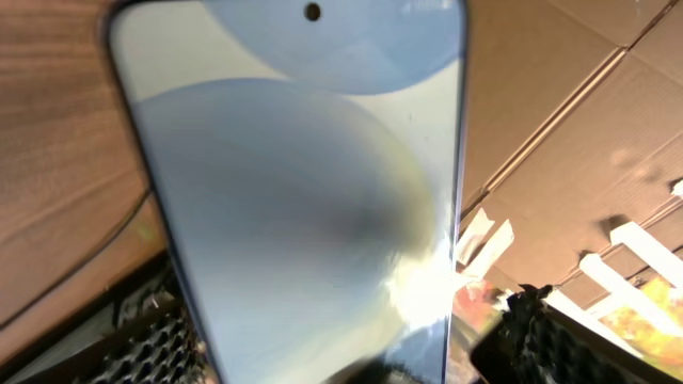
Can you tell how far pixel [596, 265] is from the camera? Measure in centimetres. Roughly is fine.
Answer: 85 cm
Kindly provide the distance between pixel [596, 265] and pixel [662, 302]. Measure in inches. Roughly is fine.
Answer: 7 in
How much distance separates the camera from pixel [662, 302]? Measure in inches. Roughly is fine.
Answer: 32 in
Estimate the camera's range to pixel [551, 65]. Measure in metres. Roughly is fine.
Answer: 0.69 m
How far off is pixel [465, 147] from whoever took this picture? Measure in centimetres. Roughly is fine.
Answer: 83 cm
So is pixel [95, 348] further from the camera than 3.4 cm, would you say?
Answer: Yes
